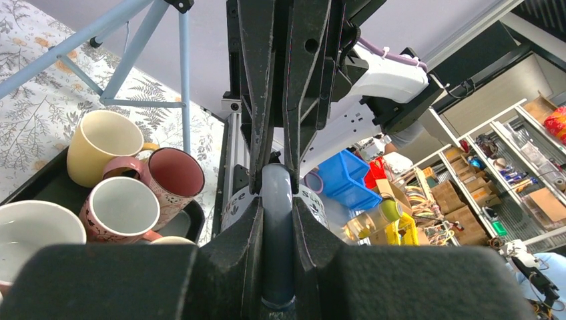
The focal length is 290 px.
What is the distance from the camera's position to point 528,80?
3621mm

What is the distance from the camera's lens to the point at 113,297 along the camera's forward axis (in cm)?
3.0

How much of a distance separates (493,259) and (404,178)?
14.530ft

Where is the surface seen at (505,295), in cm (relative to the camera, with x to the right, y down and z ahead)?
(2.4, 1.4, 3.1)

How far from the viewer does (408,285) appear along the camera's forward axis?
0.102 ft

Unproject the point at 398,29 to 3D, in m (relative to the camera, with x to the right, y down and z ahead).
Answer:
(0.292, -0.340, 0.726)

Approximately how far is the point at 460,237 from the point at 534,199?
88.2cm

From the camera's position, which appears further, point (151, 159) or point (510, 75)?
point (510, 75)

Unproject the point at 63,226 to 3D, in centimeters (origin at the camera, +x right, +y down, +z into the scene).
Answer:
(-24.6, 7.1, 31.7)

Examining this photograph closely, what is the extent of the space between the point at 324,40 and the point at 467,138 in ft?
14.762

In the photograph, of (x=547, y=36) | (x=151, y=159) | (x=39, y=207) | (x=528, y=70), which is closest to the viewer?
(x=39, y=207)

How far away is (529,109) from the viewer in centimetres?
355.5

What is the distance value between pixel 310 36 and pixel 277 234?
10.5 centimetres

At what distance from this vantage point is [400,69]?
1.311ft

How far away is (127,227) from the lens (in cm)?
37.1

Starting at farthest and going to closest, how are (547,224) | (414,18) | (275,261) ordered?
1. (547,224)
2. (414,18)
3. (275,261)

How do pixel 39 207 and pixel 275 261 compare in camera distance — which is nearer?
pixel 275 261

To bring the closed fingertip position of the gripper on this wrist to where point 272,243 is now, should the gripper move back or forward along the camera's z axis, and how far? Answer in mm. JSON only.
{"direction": "back", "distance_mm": 31}

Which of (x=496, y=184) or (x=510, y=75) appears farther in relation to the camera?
(x=510, y=75)

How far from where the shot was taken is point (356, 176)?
1065 millimetres

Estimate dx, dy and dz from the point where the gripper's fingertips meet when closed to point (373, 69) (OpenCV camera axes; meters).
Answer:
(0.112, -0.134, 0.204)

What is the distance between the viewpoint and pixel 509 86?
3.741m

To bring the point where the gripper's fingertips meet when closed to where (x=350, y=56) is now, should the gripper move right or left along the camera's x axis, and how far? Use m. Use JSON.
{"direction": "right", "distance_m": 0.074}

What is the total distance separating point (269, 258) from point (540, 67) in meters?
4.895

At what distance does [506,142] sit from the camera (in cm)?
360.9

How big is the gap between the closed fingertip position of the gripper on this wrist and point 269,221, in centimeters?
3.0

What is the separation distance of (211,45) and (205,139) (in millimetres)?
236
